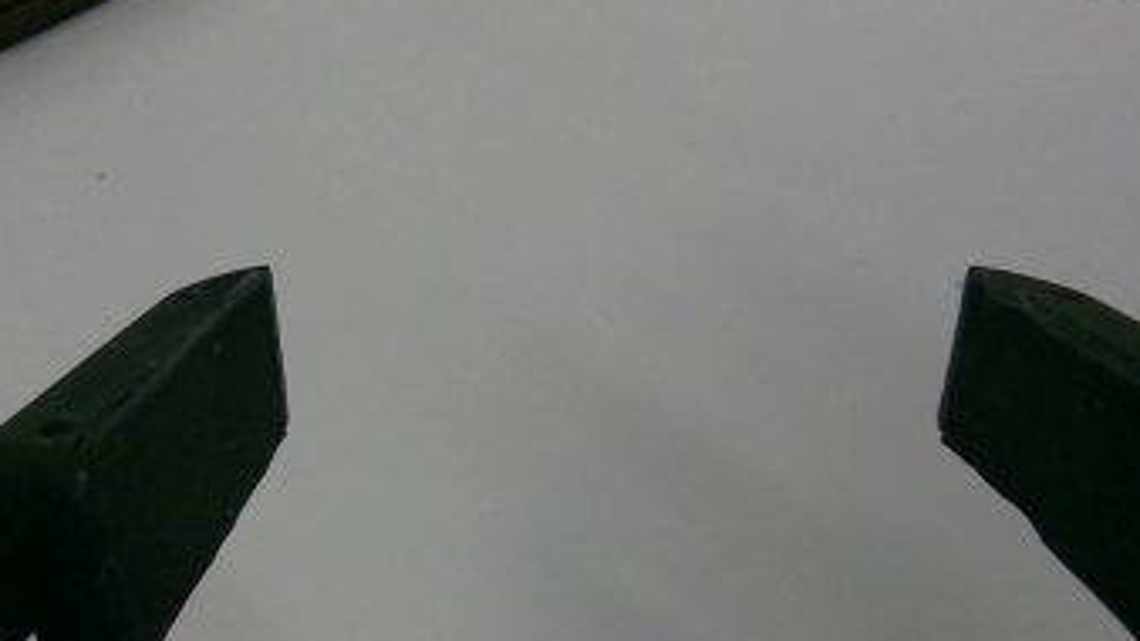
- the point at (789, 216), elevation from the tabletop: 0 mm
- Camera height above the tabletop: 193 mm
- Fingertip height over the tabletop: 104 mm
